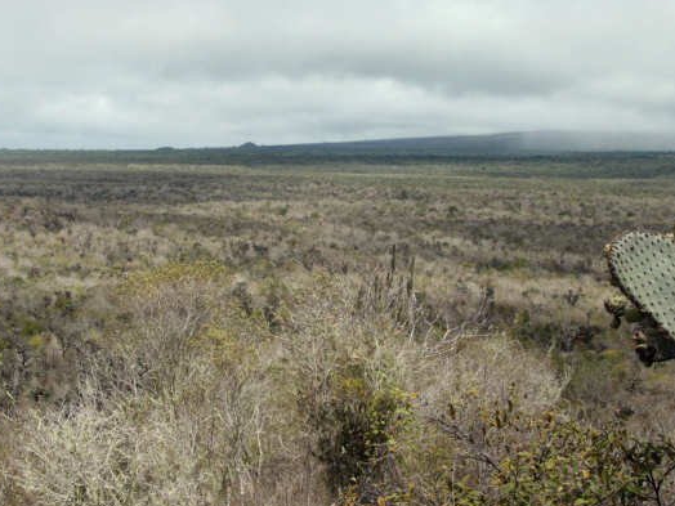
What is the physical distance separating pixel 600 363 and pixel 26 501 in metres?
11.4

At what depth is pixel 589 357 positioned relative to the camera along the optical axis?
1343 cm

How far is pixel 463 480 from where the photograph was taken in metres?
3.97

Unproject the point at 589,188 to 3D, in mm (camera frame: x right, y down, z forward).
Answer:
(29285, -7551, 67429)

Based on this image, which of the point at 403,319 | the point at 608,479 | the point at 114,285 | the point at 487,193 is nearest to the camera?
the point at 608,479

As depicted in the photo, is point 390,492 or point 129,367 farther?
point 129,367

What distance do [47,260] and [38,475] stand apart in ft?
59.0

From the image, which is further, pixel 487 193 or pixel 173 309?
pixel 487 193

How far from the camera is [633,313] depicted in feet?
9.25

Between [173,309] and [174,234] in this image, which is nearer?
[173,309]

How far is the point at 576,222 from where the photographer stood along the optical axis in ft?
129

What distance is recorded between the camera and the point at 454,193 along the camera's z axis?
198 ft

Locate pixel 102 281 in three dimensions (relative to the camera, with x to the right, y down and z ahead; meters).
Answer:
(-7.86, 0.94, 18.67)

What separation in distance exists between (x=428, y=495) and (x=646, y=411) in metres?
7.64

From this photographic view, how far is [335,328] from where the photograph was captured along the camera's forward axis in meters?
6.85

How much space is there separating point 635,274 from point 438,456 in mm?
3404

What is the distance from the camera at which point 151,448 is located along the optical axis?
204 inches

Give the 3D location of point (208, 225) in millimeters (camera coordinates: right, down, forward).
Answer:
(-7374, -1546, 31960)

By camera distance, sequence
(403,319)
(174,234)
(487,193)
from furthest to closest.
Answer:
1. (487,193)
2. (174,234)
3. (403,319)

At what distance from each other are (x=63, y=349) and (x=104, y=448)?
808 centimetres

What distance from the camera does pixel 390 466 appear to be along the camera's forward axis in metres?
6.09

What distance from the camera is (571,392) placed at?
1104 centimetres

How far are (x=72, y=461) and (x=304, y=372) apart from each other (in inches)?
113
